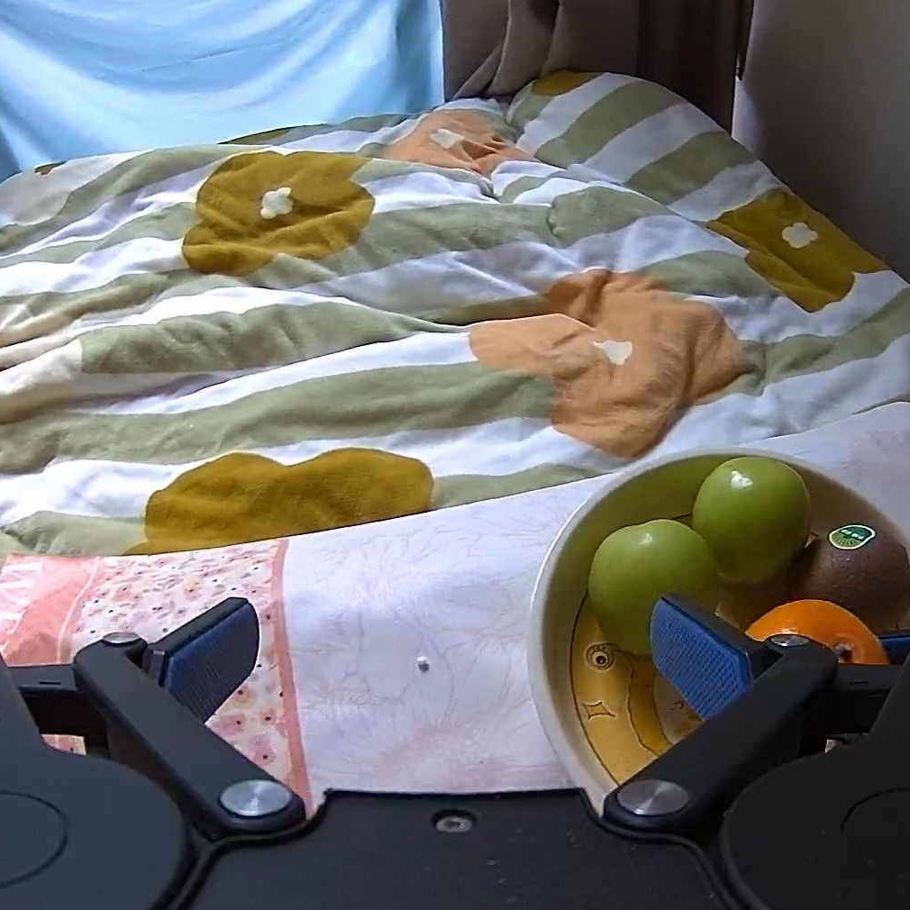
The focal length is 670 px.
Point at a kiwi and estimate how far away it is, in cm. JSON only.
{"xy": [858, 565], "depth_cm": 24.5}
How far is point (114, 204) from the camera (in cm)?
86.8
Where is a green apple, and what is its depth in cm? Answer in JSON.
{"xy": [647, 560], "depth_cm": 24.4}
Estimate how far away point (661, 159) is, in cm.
91.9
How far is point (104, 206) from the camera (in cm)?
87.1
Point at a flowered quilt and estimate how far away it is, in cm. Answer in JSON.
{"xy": [382, 316], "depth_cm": 70.7}
